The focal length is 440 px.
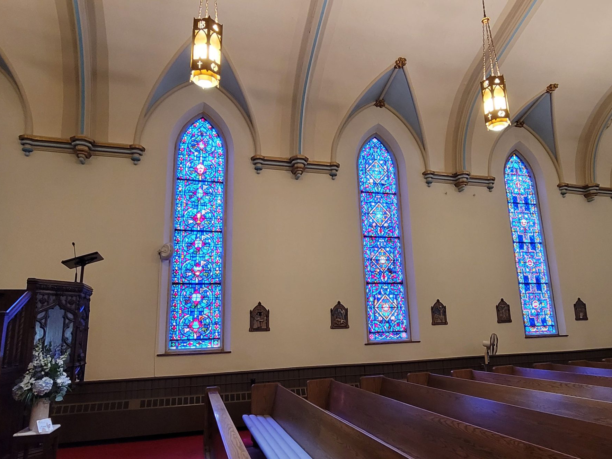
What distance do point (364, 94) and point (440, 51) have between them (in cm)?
153

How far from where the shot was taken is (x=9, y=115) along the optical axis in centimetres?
659

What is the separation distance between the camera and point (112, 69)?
6.98 metres

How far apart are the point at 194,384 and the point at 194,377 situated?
91 mm

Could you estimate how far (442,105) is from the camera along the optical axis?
906 cm

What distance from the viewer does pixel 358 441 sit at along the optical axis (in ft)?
8.48

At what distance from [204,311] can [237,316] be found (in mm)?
554

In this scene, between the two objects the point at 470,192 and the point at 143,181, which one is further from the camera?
the point at 470,192

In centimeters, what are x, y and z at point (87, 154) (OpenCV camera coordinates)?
(-347, -119, 670)

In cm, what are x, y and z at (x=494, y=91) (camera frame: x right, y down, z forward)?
(229, -169, 555)

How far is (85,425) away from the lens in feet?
19.2

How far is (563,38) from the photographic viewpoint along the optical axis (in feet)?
27.6

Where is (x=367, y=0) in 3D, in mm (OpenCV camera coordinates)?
(976, -3711, 7172)

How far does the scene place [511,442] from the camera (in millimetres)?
2484

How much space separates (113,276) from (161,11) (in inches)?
164

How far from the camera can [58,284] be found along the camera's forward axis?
484 cm

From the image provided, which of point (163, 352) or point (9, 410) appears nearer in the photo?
point (9, 410)

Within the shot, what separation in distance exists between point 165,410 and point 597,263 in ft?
30.6

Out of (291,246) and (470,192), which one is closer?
(291,246)

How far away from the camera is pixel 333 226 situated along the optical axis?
8.02 meters

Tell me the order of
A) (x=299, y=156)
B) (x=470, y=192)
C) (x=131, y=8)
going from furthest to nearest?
1. (x=470, y=192)
2. (x=299, y=156)
3. (x=131, y=8)

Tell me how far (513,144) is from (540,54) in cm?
199

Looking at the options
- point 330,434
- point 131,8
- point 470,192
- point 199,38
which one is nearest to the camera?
point 330,434
